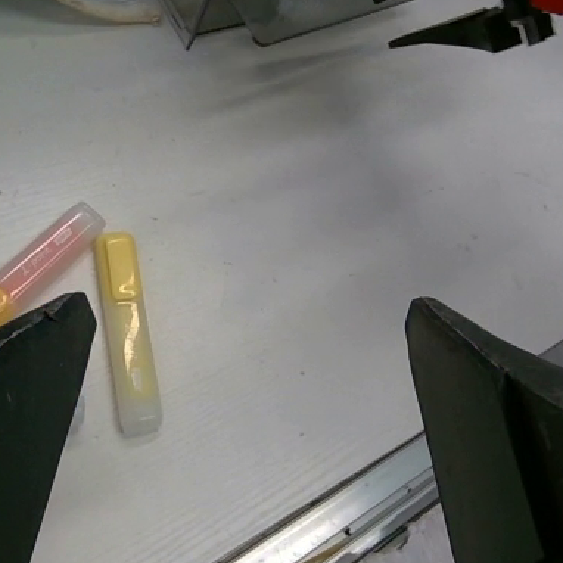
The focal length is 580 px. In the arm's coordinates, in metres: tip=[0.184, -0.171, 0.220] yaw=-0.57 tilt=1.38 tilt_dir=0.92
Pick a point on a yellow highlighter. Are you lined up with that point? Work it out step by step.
Yellow highlighter: at (117, 255)
Spot straight below the gripper: (111, 432)
Error right in the image ≈ -0.013 m
Error up in the image ≈ 0.098 m
Image right, in the arm's axes = (cos(yaw), sin(yaw)) = (cos(-0.57), sin(-0.57)) = (0.842, -0.540)
Image up, in the arm's axes = (-sin(yaw), cos(yaw)) = (0.540, 0.842)
Move = error right × image right + error up × image up = -0.013 × (0.842, -0.540) + 0.098 × (0.540, 0.842) = (0.042, 0.090) m
New position = tip + move = (0.184, -0.171) + (0.042, 0.090) = (0.226, -0.081) m
Length of the move = √(0.042² + 0.090²) = 0.099 m
Lined up (within 0.02 m)? 0.099 ≥ 0.02, so no
